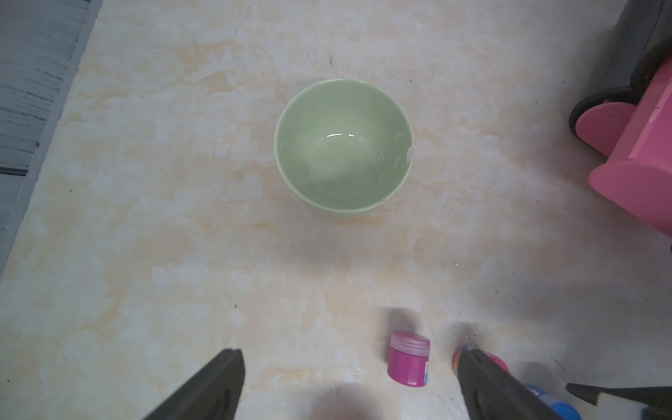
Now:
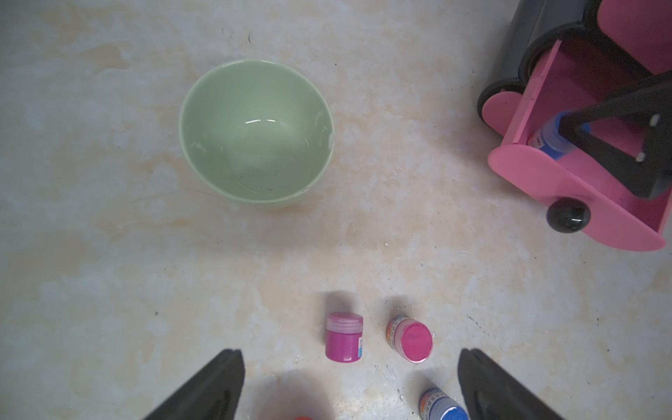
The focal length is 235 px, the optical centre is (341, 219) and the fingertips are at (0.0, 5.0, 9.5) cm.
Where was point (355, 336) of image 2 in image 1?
[421, 359]
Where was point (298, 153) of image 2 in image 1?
[372, 166]
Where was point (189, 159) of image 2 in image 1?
[279, 167]
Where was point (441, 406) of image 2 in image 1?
out of view
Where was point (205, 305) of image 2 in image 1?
[276, 304]
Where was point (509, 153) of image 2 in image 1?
[619, 171]
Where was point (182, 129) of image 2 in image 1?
[277, 140]
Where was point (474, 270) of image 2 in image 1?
[561, 305]
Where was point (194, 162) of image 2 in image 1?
[283, 170]
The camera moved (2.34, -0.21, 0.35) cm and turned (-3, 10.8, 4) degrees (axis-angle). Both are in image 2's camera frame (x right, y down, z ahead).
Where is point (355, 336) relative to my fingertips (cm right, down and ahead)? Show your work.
Match in image 1: (421, 359)
Lens distortion: small
With the camera's turn undone = (421, 359) rotated by (3, -10.8, -4) degrees = (381, 333)
Disparity in x = 381 − 355 = 26 px
Pixels from centre = 381 − 341 = 40 px
Depth = (focal length × move right − pixels from centre × move ahead) / disparity = (235 × 2.34 − 40 × 0.35) / 26 = (549.9 − 14) / 26 = 535.9 / 26 = 20.6 cm
Right of the camera ≈ 1.2 cm
Down from the camera ≈ 9.6 cm
Offset = (right, down, depth) − fingertips = (1.2, 9.6, 20.6) − (0.0, 5.0, 9.5) = (1.2, 4.6, 11.1) cm
If I closed now, would that point be between the fingertips? no
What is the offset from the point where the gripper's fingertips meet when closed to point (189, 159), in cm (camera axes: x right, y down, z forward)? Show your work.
Match in image 1: (279, 167)
Lens distortion: small
With the camera's turn undone = (279, 167) rotated by (3, -10.8, -4) degrees = (223, 156)
Disparity in x = 223 − 189 = 34 px
Pixels from centre = 223 − 341 = -118 px
Depth = (focal length × move right − pixels from centre × move ahead) / disparity = (235 × 2.34 − (-118) × 0.35) / 34 = (549.9 − (-41.3)) / 34 = 591.2 / 34 = 17.4 cm
Right of the camera ≈ -11.4 cm
Down from the camera ≈ -4.2 cm
Offset = (right, down, depth) − fingertips = (-11.4, -4.2, 17.4) − (0.0, 5.0, 9.5) = (-11.4, -9.2, 7.9) cm
If I closed now, would that point be between the fingertips? no
